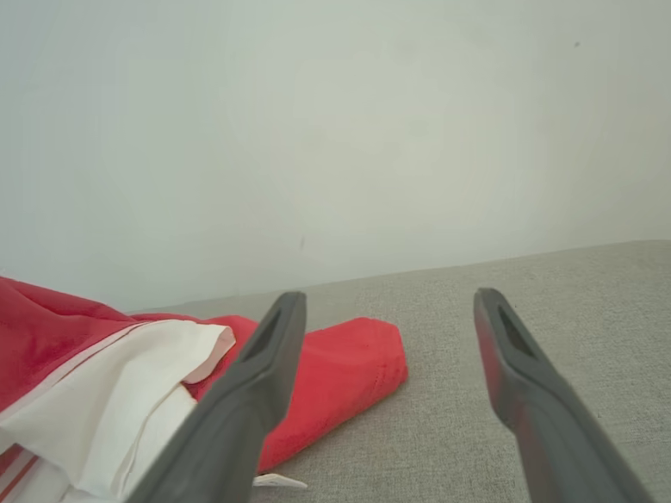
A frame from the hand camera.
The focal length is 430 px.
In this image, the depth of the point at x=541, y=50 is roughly 48.9 cm.
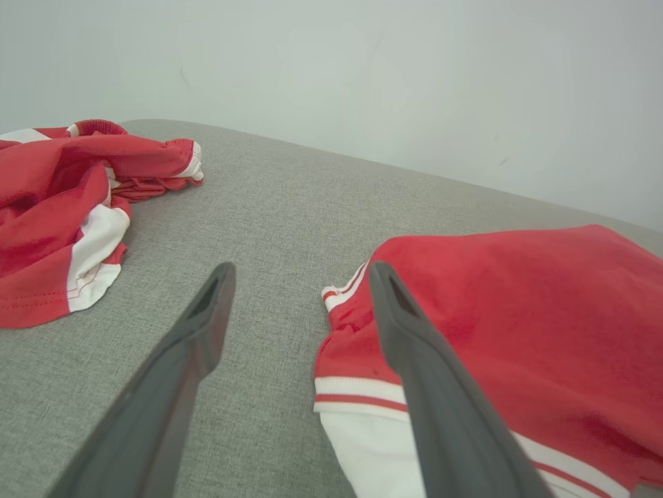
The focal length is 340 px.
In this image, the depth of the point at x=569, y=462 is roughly 16.7 cm.
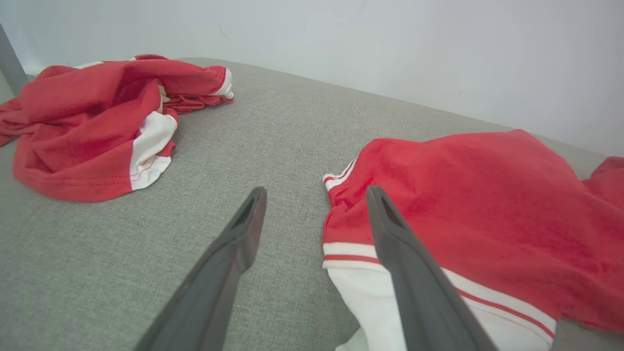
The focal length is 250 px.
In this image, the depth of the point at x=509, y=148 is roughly 22.6 cm.
